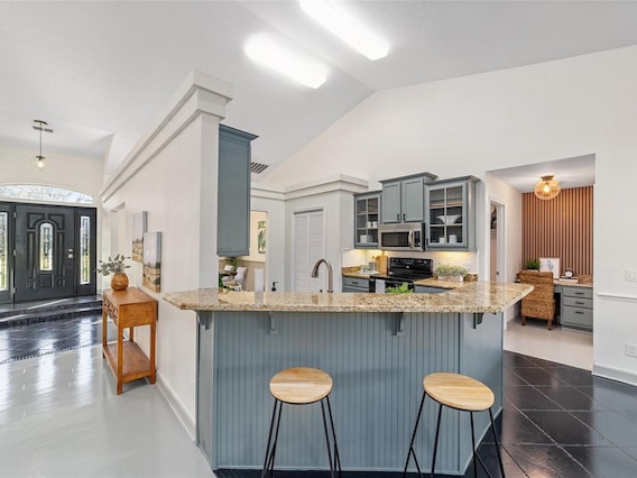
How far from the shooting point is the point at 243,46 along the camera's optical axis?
154 inches

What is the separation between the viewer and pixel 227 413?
1.89 metres

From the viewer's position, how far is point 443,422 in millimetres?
1779

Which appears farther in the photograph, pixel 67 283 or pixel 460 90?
pixel 67 283

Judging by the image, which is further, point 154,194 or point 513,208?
point 513,208

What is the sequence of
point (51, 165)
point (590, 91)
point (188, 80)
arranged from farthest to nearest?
point (51, 165)
point (590, 91)
point (188, 80)

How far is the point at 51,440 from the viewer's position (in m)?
2.21

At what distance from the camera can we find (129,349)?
145 inches

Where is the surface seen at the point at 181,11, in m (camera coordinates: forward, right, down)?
(3.26, -1.46, -2.42)

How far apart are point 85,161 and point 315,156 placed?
502 centimetres

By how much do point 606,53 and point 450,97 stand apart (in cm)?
173

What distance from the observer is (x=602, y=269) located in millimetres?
3123

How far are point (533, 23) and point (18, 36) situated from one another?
5.30 m

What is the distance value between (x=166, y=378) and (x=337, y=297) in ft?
7.00

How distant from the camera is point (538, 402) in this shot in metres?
2.61

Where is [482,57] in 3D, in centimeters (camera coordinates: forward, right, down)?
(361, 202, -222)

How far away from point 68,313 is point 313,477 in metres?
5.96

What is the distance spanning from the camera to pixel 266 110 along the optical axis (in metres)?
5.35

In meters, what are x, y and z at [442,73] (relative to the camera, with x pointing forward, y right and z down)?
(4.21, 1.77, -2.35)

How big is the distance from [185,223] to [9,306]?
573 cm

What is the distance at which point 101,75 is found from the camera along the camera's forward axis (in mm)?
3952

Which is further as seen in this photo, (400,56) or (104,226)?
(104,226)

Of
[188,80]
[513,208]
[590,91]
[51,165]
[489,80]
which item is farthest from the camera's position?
[51,165]
